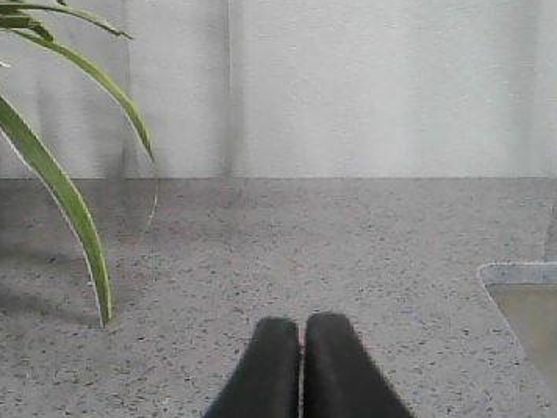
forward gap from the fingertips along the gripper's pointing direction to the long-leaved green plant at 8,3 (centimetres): 38.3
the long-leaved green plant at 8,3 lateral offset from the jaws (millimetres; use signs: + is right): -172
